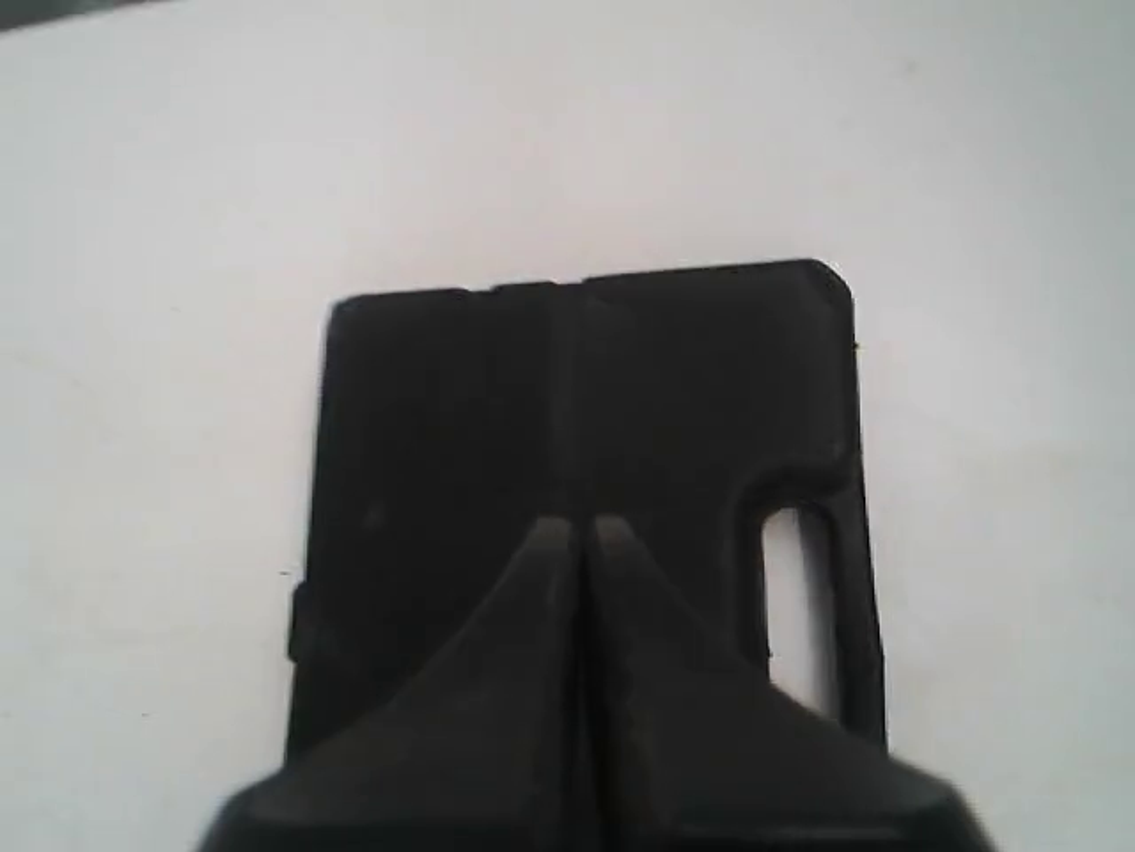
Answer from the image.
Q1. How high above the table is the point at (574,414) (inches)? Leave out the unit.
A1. 2.2

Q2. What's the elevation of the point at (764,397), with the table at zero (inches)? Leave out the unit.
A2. 2.2

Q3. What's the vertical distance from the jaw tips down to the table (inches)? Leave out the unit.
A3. 9.9

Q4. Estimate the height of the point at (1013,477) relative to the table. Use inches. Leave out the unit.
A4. 0.0

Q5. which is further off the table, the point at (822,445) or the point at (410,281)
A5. point at (822,445)

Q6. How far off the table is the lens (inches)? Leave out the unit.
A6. 14.7

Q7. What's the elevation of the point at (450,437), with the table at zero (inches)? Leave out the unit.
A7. 2.1

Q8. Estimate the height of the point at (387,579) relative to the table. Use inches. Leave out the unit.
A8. 1.8

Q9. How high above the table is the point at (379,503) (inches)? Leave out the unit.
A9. 1.9

